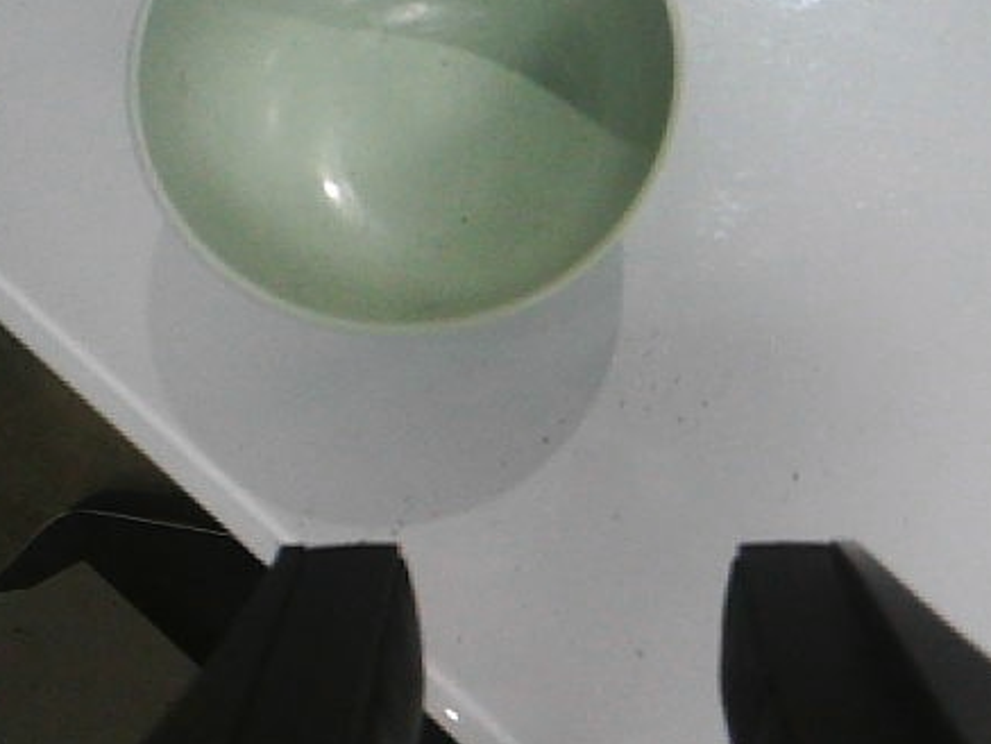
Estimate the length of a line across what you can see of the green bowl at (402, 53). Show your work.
Actual span ≈ 13.2 cm
Opposite edges: (134, 73), (672, 73)
Apparent span = 672 - 134 = 538 px
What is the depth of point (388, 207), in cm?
33.4
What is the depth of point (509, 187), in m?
0.330
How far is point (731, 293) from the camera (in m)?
0.328
